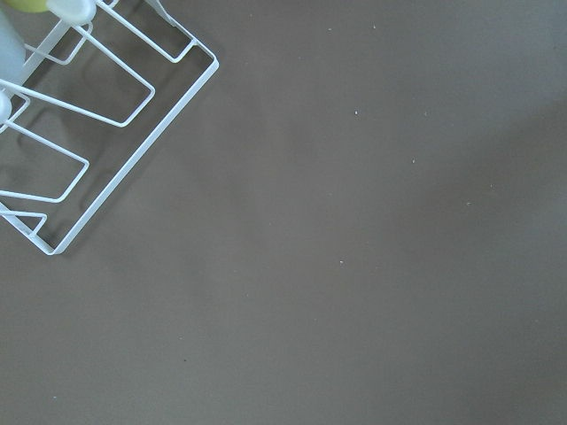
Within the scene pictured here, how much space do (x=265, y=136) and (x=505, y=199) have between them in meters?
0.22

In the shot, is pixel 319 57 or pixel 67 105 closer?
pixel 67 105

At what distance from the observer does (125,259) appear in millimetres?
369

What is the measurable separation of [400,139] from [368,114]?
0.118 feet

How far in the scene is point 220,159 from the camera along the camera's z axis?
366mm

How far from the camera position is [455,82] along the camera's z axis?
0.36m

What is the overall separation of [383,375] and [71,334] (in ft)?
0.92

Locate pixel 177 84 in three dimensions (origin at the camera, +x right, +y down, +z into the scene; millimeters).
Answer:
(-95, -116, 367)

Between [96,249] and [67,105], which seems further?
[96,249]

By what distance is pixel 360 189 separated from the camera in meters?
0.36

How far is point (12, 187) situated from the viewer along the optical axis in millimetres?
373

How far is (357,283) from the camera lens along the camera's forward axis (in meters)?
0.36

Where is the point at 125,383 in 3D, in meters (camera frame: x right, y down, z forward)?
(-0.142, 0.151, 0.368)

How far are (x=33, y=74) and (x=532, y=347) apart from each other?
1.656ft

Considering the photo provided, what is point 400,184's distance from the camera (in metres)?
0.36

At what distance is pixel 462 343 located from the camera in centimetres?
35.8
